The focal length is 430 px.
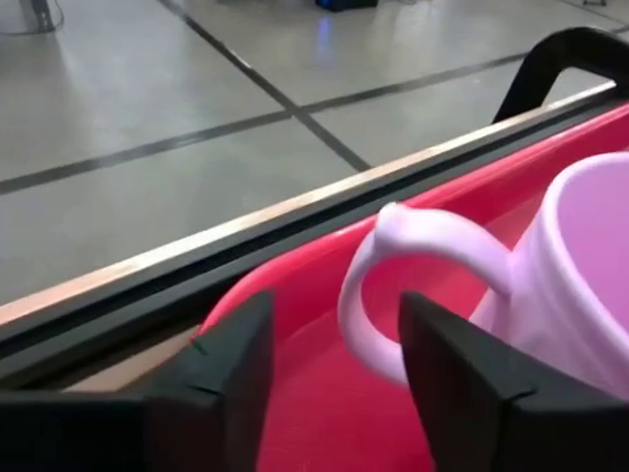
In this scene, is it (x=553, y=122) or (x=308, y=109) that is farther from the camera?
(x=308, y=109)

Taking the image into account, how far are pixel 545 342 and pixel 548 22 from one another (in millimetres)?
4338

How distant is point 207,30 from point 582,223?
115.32 inches

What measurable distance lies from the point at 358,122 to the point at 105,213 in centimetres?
120.4

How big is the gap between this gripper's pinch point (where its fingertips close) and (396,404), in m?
0.059

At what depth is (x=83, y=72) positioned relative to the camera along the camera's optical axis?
2.087 m

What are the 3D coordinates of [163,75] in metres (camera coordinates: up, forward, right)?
(0.824, 2.161, -0.778)

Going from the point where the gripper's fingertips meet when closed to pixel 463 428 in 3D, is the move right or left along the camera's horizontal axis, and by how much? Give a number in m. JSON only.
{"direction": "right", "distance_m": 0.019}

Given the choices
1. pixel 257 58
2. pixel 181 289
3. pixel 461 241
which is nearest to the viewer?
pixel 461 241

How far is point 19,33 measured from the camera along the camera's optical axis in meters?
2.310

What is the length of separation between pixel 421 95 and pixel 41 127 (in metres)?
1.851

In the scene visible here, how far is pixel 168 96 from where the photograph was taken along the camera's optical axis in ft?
6.622

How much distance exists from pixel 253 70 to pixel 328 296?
2.357 m

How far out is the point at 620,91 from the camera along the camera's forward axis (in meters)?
0.343

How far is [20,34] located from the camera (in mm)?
2295

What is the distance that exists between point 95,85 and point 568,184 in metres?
2.335

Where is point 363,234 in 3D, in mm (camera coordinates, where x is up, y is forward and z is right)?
(1, 185, 21)

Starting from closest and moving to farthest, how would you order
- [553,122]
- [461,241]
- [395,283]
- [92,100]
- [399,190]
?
1. [461,241]
2. [395,283]
3. [399,190]
4. [553,122]
5. [92,100]

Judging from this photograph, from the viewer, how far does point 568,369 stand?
75 millimetres

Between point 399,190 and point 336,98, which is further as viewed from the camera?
point 336,98

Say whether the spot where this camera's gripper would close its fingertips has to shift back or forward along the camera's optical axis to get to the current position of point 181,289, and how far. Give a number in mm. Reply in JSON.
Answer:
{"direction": "forward", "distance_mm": 46}

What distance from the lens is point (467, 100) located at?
236.3 centimetres

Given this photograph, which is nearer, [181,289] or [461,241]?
[461,241]

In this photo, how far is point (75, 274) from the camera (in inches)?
48.59

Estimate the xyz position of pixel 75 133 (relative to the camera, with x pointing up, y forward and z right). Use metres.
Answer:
(0.427, 1.731, -0.993)

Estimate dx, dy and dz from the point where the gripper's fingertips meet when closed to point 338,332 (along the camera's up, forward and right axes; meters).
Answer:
(-0.018, 0.057, 0.002)

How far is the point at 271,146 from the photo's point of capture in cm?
181.9
